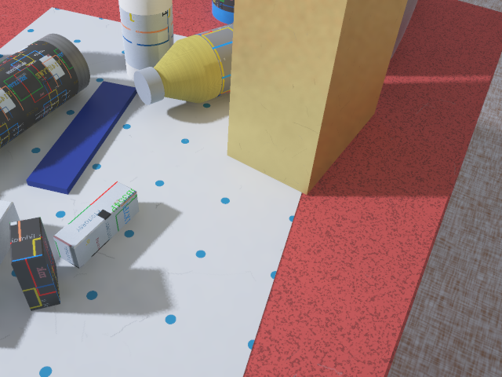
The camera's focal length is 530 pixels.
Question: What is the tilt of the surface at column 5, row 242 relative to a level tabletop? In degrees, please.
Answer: 90

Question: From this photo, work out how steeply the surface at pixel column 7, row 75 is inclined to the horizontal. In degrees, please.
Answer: 16

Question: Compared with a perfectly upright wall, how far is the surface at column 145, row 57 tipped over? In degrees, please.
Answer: 0

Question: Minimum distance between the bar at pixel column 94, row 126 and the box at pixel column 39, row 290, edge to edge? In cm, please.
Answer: 7

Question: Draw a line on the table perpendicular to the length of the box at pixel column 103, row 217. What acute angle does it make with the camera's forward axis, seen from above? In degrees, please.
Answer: 60

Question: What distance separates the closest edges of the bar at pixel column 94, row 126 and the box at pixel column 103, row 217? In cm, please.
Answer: 4

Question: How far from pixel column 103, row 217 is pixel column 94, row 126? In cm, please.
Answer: 12

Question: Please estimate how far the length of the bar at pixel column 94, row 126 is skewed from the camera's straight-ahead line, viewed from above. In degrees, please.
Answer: 9

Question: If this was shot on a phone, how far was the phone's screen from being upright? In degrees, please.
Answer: 45

